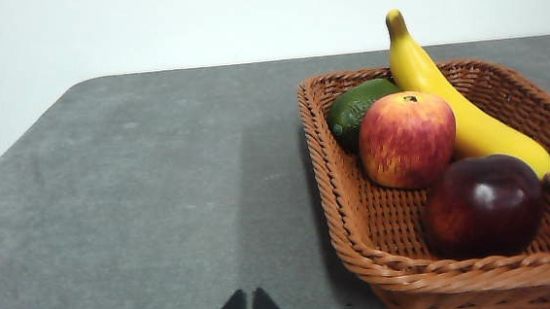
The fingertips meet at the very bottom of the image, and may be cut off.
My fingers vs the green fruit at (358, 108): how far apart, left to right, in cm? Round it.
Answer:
right: 9 centimetres
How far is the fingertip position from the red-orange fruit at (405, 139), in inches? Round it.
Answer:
9 inches
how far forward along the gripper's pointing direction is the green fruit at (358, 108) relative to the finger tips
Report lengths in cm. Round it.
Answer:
27 centimetres
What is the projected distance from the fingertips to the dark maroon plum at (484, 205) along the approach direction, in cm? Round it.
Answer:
12 centimetres
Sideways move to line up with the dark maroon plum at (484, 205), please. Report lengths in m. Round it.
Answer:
right: 0.13 metres
